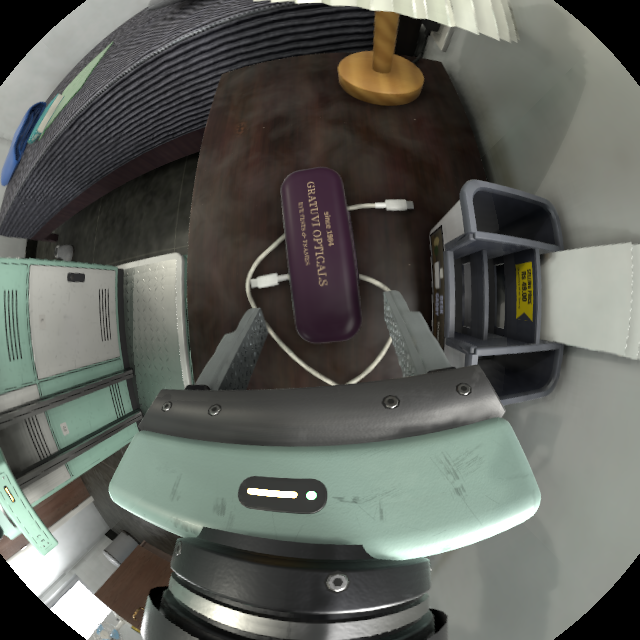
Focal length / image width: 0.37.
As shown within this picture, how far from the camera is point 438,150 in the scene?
0.182 m

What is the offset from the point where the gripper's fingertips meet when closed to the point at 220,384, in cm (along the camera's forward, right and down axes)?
(-6.0, -4.4, 3.2)

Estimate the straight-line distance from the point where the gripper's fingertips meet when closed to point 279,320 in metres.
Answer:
0.074

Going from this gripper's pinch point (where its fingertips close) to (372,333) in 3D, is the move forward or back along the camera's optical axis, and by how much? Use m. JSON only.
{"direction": "forward", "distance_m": 0.054}

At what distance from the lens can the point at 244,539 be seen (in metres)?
0.028

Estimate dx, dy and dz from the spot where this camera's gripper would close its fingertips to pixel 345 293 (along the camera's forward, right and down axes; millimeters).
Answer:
(19, 17, -15)

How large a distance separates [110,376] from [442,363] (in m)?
0.756

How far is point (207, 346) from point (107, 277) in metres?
0.579

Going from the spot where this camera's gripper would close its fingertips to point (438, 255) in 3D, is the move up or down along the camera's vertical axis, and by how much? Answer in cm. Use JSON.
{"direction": "up", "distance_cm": 4.7}

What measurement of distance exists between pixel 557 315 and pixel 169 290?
71.2 centimetres

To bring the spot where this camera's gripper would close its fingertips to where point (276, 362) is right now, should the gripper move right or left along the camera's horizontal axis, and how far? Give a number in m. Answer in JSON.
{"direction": "left", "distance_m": 0.043}

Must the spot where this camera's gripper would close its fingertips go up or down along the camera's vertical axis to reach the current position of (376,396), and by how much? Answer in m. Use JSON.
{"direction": "down", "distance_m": 0.025}

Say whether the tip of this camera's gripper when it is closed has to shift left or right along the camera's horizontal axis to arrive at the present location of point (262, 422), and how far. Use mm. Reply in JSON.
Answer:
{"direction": "left", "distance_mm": 17}

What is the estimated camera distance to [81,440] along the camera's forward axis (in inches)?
13.05

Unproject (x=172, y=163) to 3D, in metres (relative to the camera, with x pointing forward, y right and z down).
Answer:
(0.678, -0.587, -0.622)

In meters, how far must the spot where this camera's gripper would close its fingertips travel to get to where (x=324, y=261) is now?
0.043

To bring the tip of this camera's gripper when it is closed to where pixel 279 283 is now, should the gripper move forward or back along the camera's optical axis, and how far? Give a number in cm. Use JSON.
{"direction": "forward", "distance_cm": 6.0}

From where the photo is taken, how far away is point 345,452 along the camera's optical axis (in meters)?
0.046

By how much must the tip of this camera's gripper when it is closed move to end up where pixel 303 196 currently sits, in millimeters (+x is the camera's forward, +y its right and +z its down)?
(16, -15, -92)

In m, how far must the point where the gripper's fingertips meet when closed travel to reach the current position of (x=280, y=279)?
0.072
